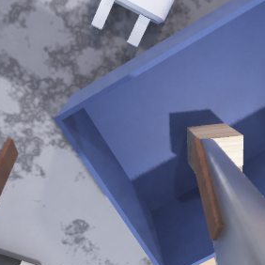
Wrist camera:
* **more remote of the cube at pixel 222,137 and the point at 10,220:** the point at 10,220
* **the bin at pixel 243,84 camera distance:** 0.167 meters
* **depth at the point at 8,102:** 0.161 meters
